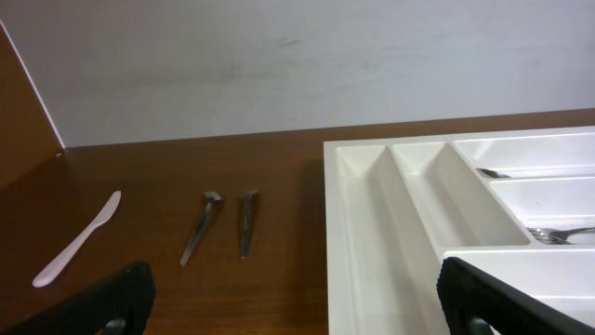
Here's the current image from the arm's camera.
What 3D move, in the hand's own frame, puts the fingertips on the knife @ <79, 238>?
27.6 cm to the left / 17.3 cm down / 22.7 cm forward.
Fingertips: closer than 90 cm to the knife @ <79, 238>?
Yes.
